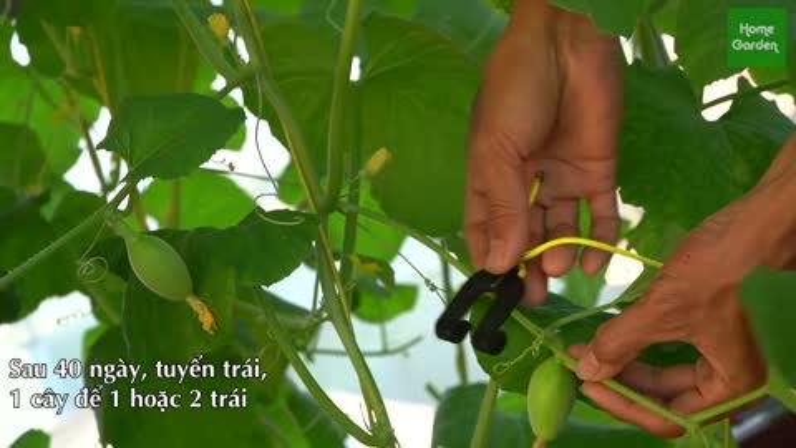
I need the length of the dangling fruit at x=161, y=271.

Approximately 3.3 inches.

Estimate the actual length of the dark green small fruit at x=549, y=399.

It's 1.8 inches long.

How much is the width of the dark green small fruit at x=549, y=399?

About 1.0 inches, judging by the image.

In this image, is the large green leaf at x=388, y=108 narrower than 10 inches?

Yes

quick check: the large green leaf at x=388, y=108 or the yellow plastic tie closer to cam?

The yellow plastic tie sits closer.

